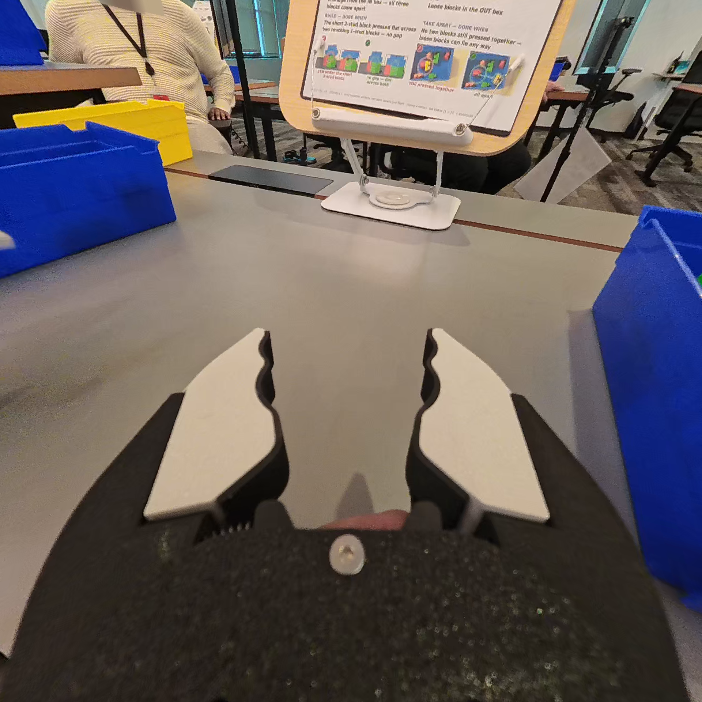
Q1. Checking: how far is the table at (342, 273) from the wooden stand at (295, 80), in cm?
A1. about 29.3 centimetres

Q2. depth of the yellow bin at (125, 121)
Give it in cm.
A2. about 55.5 centimetres

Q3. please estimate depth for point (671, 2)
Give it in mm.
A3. about 3738 millimetres

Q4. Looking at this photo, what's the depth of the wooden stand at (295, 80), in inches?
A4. about 16.2 inches

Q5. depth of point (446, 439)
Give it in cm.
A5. about 7.4 centimetres

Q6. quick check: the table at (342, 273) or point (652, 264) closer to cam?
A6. point (652, 264)

